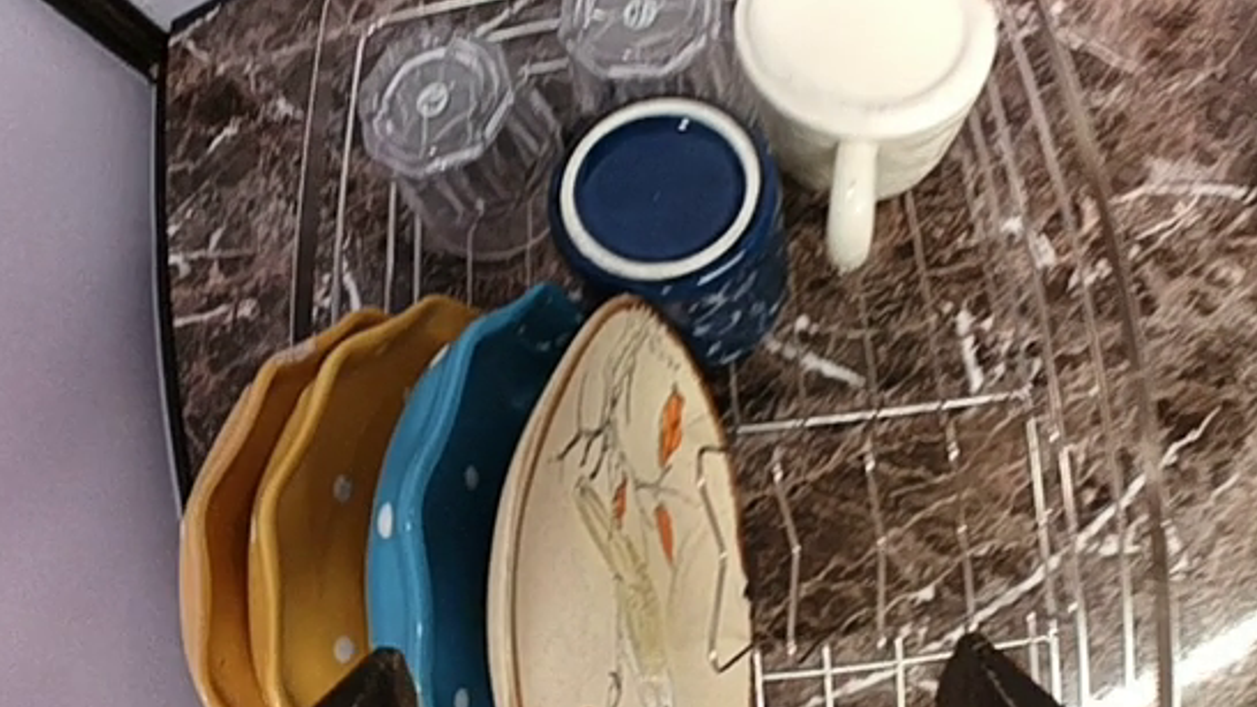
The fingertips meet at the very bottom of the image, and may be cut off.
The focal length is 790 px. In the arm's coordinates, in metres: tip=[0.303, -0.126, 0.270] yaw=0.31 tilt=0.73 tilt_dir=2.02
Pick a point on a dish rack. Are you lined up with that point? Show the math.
Dish rack: pixel (945, 427)
Where the gripper would land if lowered vertically: (749, 563)
Offset right in the picture ~ 0.092 m
Offset up in the picture ~ 0.058 m
Picture right, in the arm's axes = (cos(yaw), sin(yaw)) = (cos(0.31), sin(0.31)) = (0.952, 0.305)
Picture up, in the arm's axes = (-sin(yaw), cos(yaw)) = (-0.305, 0.952)
Move = offset right * picture right + offset up * picture up = 0.092 * (0.952, 0.305) + 0.058 * (-0.305, 0.952) = (0.070, 0.083) m
Goal = tip + move = (0.303, -0.126) + (0.070, 0.083) = (0.373, -0.043) m
Distance to move = sqrt(0.070**2 + 0.083**2) = 0.109 m
Lined up (within 0.02 m)? 0.109 >= 0.02, so no
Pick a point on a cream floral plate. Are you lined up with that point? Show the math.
Cream floral plate: pixel (618, 659)
Where the gripper would land if lowered vertically: (749, 563)
Offset right in the picture ~ -0.035 m
Offset up in the picture ~ -0.021 m
Picture right, in the arm's axes = (cos(yaw), sin(yaw)) = (cos(0.31), sin(0.31)) = (0.952, 0.305)
Picture up, in the arm's axes = (-sin(yaw), cos(yaw)) = (-0.305, 0.952)
Move = offset right * picture right + offset up * picture up = -0.035 * (0.952, 0.305) + (-0.021) * (-0.305, 0.952) = (-0.027, -0.031) m
Goal = tip + move = (0.303, -0.126) + (-0.027, -0.031) = (0.276, -0.157) m
Distance to move = sqrt((-0.027)**2 + (-0.031)**2) = 0.041 m
Lined up (within 0.02 m)? 0.041 >= 0.02, so no
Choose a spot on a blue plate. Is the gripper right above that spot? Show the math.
Blue plate: pixel (468, 406)
Where the gripper would land if lowered vertically: (749, 563)
Offset right in the picture ~ -0.065 m
Offset up in the picture ~ 0.051 m
Picture right, in the arm's axes = (cos(yaw), sin(yaw)) = (cos(0.31), sin(0.31)) = (0.952, 0.305)
Picture up, in the arm's axes = (-sin(yaw), cos(yaw)) = (-0.305, 0.952)
Move = offset right * picture right + offset up * picture up = -0.065 * (0.952, 0.305) + 0.051 * (-0.305, 0.952) = (-0.077, 0.029) m
Goal = tip + move = (0.303, -0.126) + (-0.077, 0.029) = (0.226, -0.097) m
Distance to move = sqrt((-0.077)**2 + 0.029**2) = 0.082 m
Lined up (within 0.02 m)? 0.082 >= 0.02, so no
